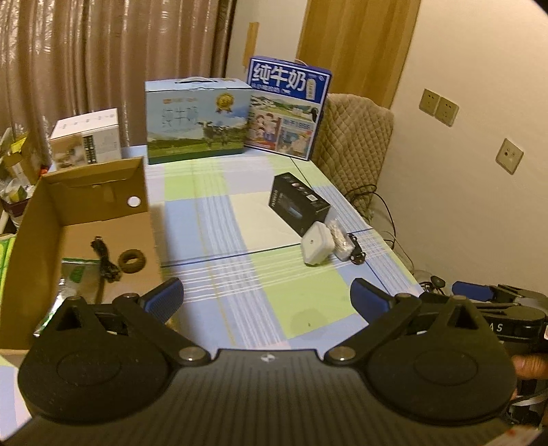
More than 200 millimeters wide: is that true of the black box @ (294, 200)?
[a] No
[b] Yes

a

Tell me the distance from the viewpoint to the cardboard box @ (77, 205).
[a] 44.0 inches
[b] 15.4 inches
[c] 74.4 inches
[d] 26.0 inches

b

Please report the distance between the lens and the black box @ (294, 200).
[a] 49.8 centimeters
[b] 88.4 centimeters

a

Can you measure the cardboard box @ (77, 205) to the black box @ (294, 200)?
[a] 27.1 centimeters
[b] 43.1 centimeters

b

